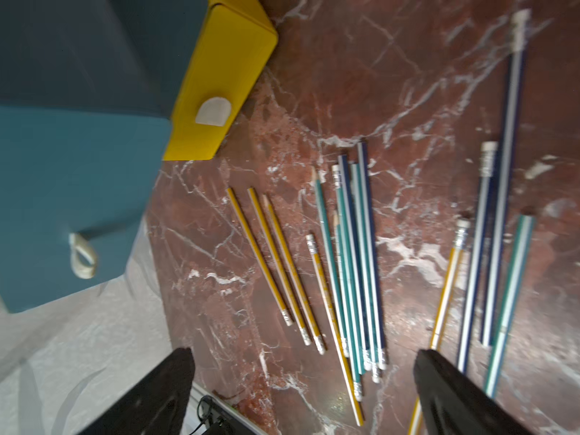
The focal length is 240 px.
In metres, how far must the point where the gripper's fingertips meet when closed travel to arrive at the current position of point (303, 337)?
0.21

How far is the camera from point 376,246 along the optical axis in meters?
0.21

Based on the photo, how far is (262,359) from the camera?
0.36m

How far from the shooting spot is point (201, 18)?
19.7cm

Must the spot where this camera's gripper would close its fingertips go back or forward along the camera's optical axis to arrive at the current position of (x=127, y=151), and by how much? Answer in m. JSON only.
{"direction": "forward", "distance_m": 0.019}

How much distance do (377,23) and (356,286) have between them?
0.20 meters

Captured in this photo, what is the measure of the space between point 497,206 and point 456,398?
0.12m

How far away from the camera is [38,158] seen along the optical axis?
96 mm

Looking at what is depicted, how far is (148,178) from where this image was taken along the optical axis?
0.434 feet

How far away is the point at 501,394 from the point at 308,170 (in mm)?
222

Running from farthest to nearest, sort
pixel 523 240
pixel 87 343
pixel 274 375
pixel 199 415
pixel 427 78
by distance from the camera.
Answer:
pixel 87 343 → pixel 199 415 → pixel 274 375 → pixel 427 78 → pixel 523 240

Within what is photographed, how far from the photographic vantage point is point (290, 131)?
0.26m

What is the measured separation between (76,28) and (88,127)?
0.04 m

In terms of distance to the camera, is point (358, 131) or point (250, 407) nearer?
point (358, 131)

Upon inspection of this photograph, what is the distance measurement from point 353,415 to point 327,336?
3.19 inches

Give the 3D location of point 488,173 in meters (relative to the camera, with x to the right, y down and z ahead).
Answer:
(0.123, -0.025, 0.144)

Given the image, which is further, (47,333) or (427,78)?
(47,333)

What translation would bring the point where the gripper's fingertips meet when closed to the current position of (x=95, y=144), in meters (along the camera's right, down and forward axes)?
(-0.084, -0.079, 0.009)

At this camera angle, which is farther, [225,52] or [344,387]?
[344,387]

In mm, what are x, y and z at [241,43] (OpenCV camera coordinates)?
(-43, -148, 227)

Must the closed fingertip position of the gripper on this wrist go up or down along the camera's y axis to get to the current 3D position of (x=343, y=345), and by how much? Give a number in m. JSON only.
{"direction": "down", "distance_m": 0.069}

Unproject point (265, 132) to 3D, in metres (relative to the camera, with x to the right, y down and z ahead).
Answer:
(-0.027, -0.091, 0.284)

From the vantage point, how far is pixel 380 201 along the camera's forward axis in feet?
0.66

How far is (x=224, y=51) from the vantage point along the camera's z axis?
0.746 ft

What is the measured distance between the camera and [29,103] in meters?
0.08

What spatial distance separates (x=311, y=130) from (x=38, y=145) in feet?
0.63

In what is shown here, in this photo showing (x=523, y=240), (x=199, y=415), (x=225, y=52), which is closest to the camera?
(x=523, y=240)
